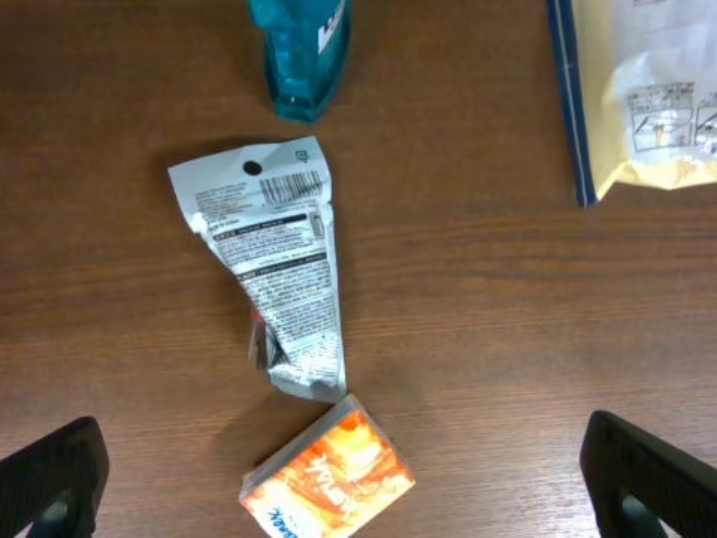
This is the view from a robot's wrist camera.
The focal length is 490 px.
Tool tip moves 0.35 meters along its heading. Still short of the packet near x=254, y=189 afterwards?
no
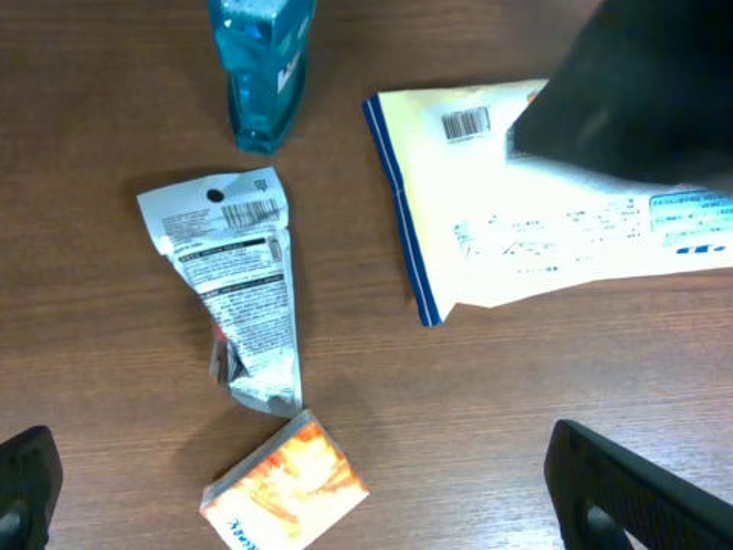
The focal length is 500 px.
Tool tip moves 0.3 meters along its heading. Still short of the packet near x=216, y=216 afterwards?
no
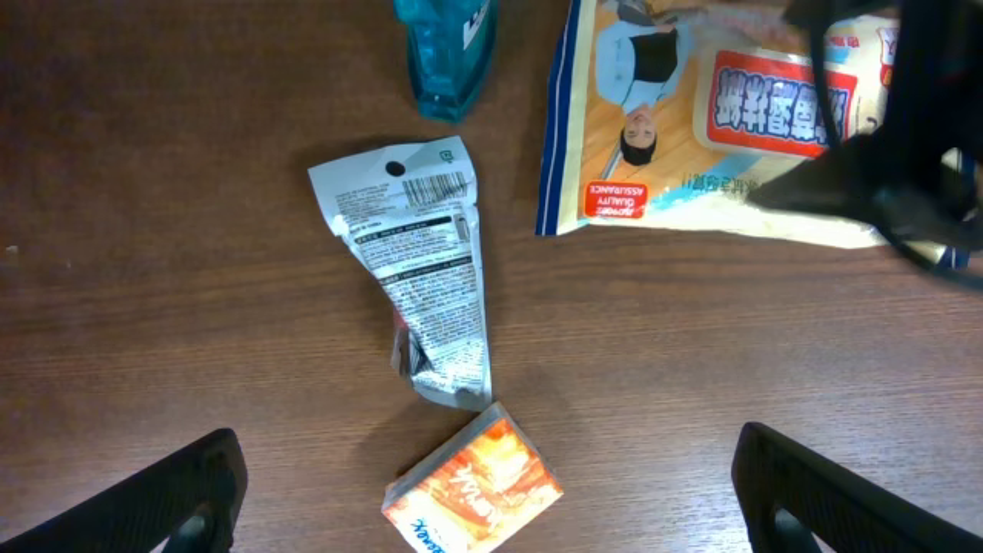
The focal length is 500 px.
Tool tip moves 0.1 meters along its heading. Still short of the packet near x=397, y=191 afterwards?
yes
